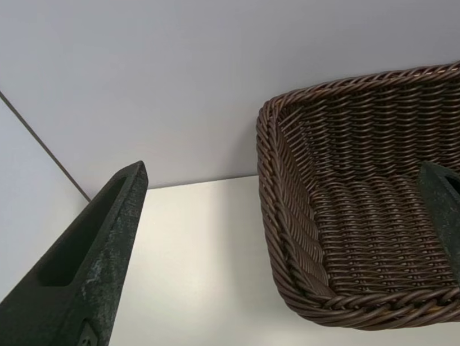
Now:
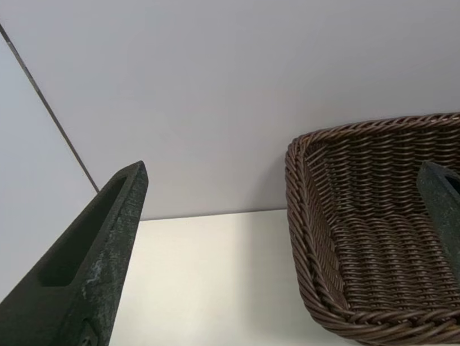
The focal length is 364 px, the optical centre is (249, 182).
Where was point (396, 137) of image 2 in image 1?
[377, 95]
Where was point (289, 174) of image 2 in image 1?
[261, 143]
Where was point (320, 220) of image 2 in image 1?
[298, 189]
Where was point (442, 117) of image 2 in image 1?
[426, 71]
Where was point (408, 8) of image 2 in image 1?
out of view
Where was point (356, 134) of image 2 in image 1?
[334, 94]
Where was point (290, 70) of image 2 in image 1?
[257, 24]
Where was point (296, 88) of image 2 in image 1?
[265, 45]
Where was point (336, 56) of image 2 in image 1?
[308, 5]
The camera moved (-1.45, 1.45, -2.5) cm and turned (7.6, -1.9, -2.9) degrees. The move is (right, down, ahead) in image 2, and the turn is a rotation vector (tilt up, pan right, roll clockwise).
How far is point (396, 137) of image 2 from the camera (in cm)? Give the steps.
Match in image 1: (377, 95)
Lens distortion: small
With the camera's turn undone = (377, 95) rotated by (-7.6, 1.9, 2.9) degrees = (391, 151)
Disparity in y = 151 - 137 = 14 px
Pixels from centre = 151 - 182 = -31 px
Depth = (focal length * move down - pixels from centre * move ahead) / disparity = (364 * 1.45 - (-31) * (-2.5)) / 14 = (527.8 - 77.5) / 14 = 450.3 / 14 = 32.2 cm
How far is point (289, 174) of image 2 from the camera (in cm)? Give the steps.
Match in image 1: (261, 143)
Lens distortion: small
With the camera's turn undone = (261, 143) rotated by (-7.6, 1.9, 2.9) degrees = (274, 192)
Disparity in y = 192 - 174 = 18 px
Pixels from centre = 192 - 182 = 10 px
Depth = (focal length * move down - pixels from centre * move ahead) / disparity = (364 * 1.45 - 10 * (-2.5)) / 18 = (527.8 - (-25)) / 18 = 552.8 / 18 = 30.7 cm
